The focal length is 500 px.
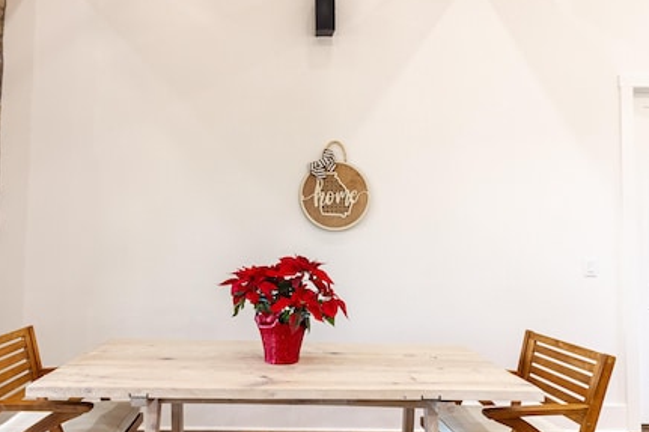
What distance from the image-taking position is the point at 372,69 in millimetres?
3253

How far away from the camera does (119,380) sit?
167 centimetres

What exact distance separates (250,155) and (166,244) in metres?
0.78

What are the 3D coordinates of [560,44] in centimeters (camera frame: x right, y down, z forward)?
(153, -112, 337)

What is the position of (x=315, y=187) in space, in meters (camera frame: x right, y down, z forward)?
(-0.06, -0.18, 3.15)

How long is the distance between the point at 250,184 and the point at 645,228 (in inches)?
103

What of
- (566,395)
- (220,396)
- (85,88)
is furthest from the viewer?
(85,88)

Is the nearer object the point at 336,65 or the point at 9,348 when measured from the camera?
the point at 9,348

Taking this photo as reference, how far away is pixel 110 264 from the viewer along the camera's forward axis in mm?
3054

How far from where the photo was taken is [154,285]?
10.1ft

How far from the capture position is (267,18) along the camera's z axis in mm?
3199

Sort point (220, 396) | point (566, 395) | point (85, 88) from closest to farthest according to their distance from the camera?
1. point (220, 396)
2. point (566, 395)
3. point (85, 88)

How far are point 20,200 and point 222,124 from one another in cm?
138

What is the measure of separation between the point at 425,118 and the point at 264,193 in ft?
3.78

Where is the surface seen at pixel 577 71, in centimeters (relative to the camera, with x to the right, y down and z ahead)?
(164, -94, 338)

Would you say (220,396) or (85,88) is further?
(85,88)

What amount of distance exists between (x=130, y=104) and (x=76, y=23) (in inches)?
25.1

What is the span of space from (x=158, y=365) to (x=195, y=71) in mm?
1991

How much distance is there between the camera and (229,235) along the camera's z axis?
3131 mm

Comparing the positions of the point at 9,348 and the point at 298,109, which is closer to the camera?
the point at 9,348

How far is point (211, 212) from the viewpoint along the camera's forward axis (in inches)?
123

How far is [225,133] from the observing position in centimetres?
315

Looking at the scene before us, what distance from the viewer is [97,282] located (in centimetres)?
304
